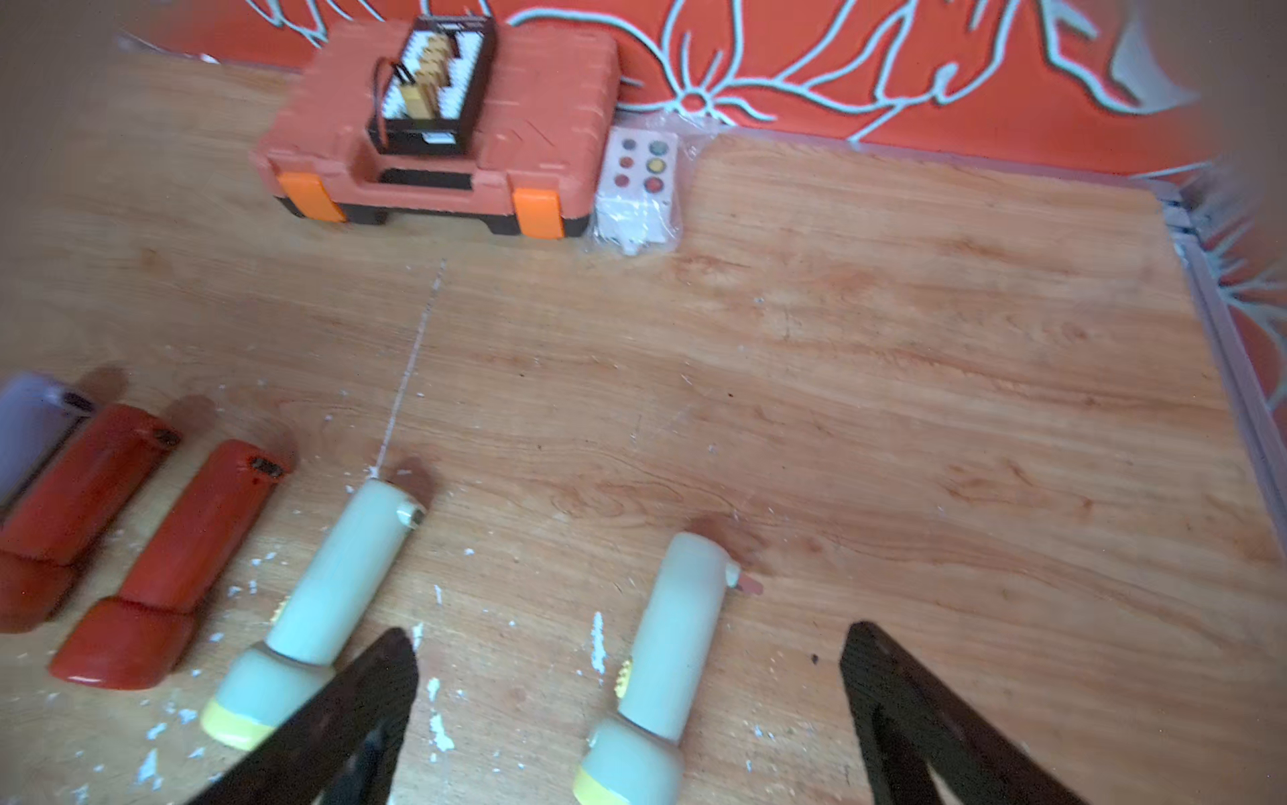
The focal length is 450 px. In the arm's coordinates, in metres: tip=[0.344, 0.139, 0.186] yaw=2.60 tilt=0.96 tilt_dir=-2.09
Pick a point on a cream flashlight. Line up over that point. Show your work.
Cream flashlight: pixel (669, 656)
Going straight down, the gripper lands at: (638, 652)
Offset right in the picture ≈ 0.015 m
Offset up in the picture ≈ -0.002 m
Picture right, in the arm's axes = (cos(yaw), sin(yaw)) = (cos(2.60), sin(2.60)) = (-0.857, 0.516)
Picture up, in the arm's axes = (-sin(yaw), cos(yaw)) = (-0.516, -0.857)
Move = offset right × picture right + offset up × picture up = 0.015 × (-0.857, 0.516) + (-0.002) × (-0.516, -0.857) = (-0.012, 0.009) m
Goal = tip + move = (0.344, 0.139) + (-0.012, 0.009) = (0.332, 0.148) m
Length of the move = √((-0.012)² + 0.009²) = 0.015 m
Lined up before moving (within 0.02 m)? 0.015 < 0.02, so yes
